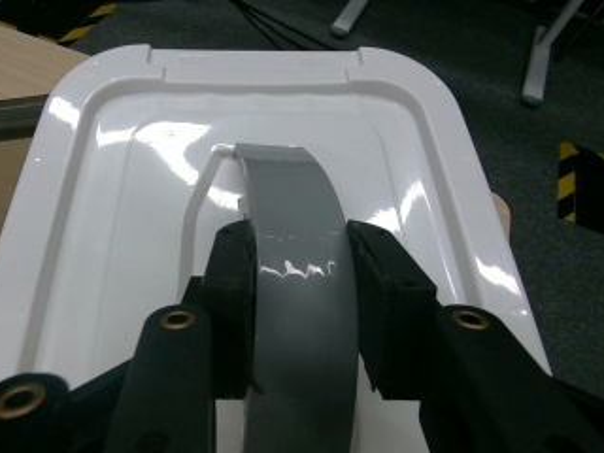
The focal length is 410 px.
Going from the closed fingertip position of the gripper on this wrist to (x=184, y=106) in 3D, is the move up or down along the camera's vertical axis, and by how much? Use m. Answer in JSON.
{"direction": "up", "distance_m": 0.057}

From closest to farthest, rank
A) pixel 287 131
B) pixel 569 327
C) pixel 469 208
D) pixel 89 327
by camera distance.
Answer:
pixel 89 327, pixel 469 208, pixel 287 131, pixel 569 327

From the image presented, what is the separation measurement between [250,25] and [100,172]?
158.2cm

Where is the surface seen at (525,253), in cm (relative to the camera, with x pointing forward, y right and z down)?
(116.7, 60.3, 7.4)

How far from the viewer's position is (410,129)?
17.4 centimetres

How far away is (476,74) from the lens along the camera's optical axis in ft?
5.108

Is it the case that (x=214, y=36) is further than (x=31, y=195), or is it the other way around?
(x=214, y=36)

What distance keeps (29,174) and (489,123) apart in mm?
1509

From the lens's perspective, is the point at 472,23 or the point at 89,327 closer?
the point at 89,327

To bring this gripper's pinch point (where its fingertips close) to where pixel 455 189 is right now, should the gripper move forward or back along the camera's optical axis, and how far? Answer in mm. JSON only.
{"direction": "forward", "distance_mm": 37}

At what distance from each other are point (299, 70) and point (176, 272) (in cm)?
10.5

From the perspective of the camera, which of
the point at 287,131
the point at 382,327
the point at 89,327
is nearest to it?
the point at 382,327

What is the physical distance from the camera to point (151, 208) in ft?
0.456

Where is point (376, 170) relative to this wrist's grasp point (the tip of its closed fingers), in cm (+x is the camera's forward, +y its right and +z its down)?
(4.9, 3.0, -2.8)

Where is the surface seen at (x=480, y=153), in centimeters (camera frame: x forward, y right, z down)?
(134.2, 55.7, -22.9)

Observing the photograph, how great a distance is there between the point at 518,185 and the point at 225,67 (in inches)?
51.55

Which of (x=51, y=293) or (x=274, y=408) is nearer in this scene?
(x=274, y=408)

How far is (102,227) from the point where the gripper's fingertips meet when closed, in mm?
69

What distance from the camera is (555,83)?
5.215 ft

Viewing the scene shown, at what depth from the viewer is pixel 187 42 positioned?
1.436 meters

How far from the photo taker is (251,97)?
0.569 ft

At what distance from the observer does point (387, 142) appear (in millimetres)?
169

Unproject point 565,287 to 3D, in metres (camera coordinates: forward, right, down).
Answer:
(1.130, 0.684, 0.160)

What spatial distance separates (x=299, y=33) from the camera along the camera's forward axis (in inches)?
61.05

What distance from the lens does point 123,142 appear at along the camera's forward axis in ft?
0.516

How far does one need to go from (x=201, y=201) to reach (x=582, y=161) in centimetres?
156.4

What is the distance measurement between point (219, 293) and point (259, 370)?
0.018 m
